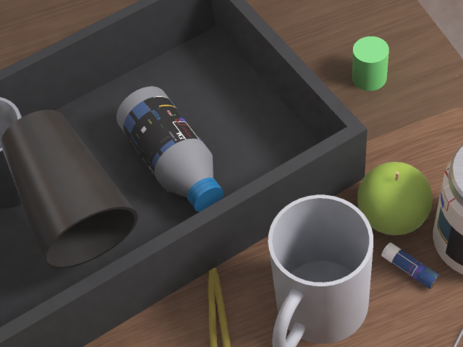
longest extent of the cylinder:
5.3 centimeters
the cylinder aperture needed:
3.3 centimeters
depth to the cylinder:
77.9 centimeters
